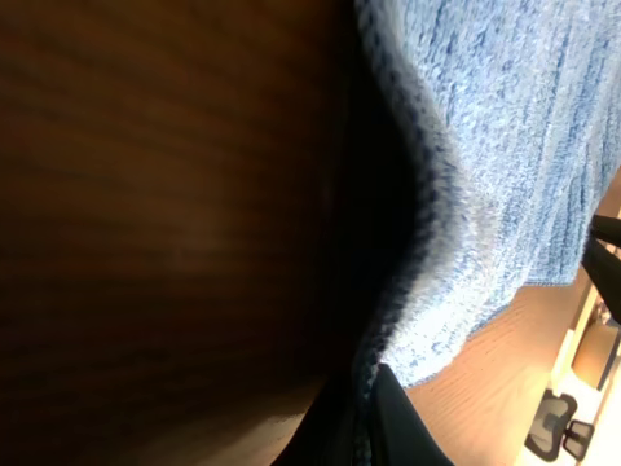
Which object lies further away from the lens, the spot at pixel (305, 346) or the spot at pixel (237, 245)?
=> spot at pixel (305, 346)
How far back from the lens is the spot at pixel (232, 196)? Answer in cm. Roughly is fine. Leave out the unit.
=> 6
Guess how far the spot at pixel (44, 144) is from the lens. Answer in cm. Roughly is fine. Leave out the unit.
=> 4
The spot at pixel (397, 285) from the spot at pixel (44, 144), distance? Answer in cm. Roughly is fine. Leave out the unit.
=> 7
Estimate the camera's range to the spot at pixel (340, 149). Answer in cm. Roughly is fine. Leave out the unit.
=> 8
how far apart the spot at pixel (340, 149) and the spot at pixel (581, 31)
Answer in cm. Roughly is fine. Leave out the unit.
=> 14
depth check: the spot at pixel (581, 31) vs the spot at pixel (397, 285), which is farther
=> spot at pixel (581, 31)
